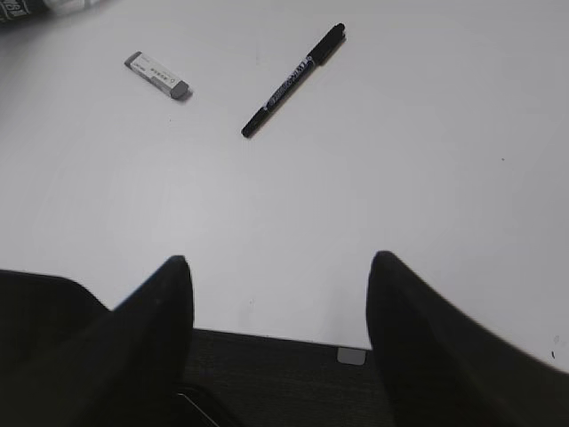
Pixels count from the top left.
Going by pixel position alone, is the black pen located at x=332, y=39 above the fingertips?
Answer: Yes.
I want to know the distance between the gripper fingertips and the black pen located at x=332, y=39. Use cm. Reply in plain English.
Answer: 30.9cm.
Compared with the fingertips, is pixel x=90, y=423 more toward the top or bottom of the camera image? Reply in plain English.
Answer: Pixel x=90, y=423 is nearer the bottom of the camera image than the fingertips.
